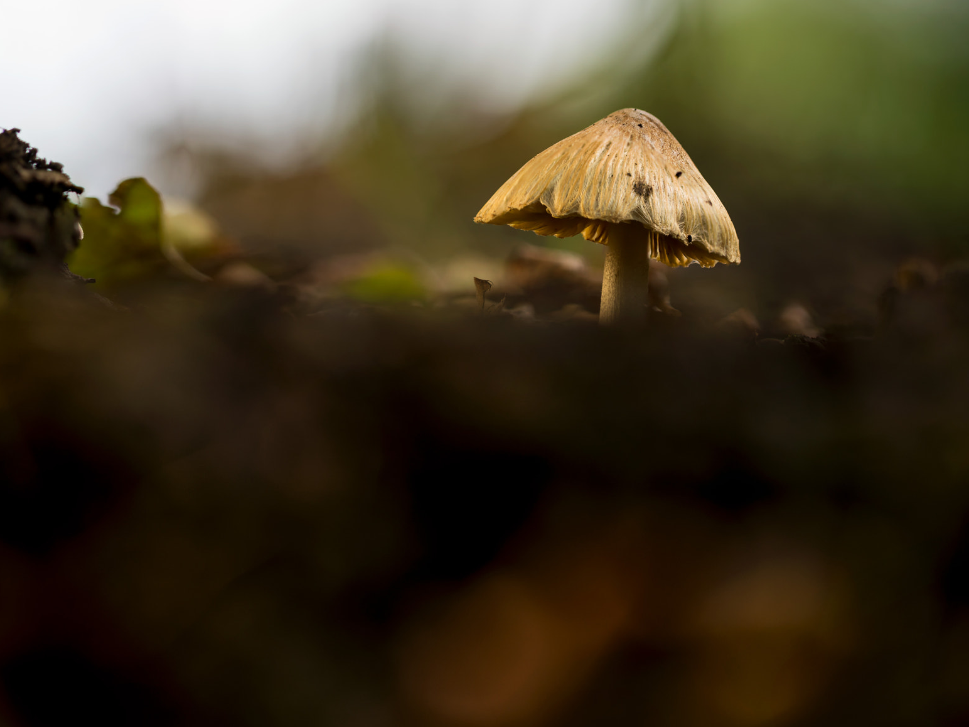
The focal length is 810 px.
The mushroom cap seen at (621, 193) sits 9.7 centimeters from the camera.
The mushroom stem sits 11.0 centimeters from the camera.
Side to side, the width of the mushroom stem is about 0.7 centimeters.
